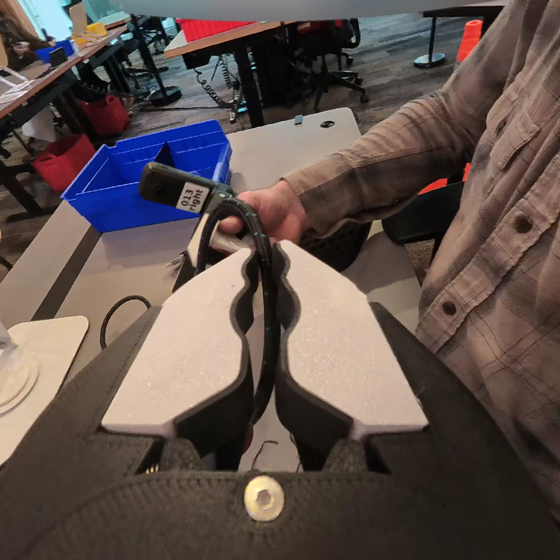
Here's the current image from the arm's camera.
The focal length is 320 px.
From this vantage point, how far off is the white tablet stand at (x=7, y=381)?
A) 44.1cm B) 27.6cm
A
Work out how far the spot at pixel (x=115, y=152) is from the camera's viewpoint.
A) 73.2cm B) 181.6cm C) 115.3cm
A
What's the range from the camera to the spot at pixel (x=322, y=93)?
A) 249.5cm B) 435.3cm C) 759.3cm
A
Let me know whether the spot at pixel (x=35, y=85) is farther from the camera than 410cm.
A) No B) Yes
A
